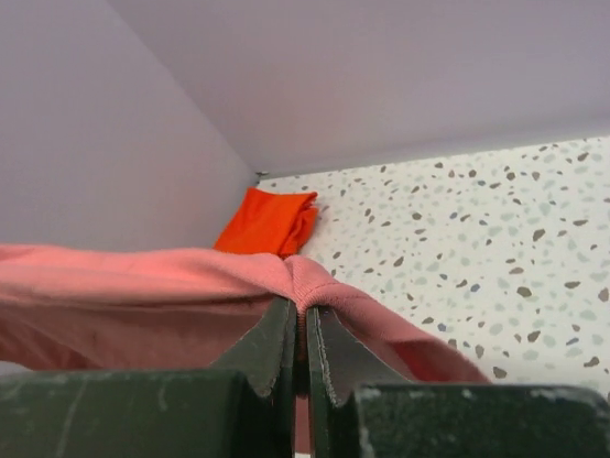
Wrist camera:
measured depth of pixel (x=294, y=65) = 34.3 in
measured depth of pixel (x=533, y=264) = 25.3 in
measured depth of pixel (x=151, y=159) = 39.2 in
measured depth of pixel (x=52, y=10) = 32.7 in
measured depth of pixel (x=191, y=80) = 40.2 in
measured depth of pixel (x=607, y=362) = 20.4 in
